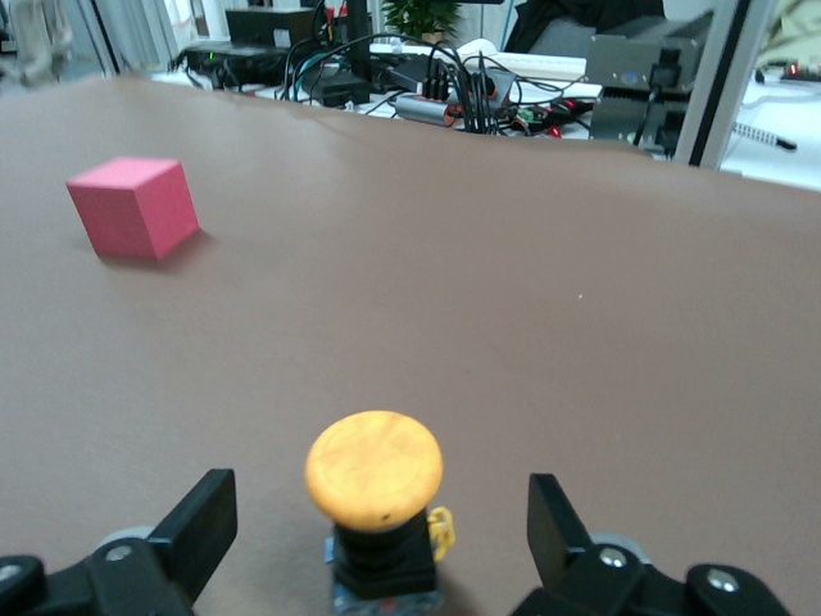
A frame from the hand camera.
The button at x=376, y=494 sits 0.039 metres from the gripper's fingertips.
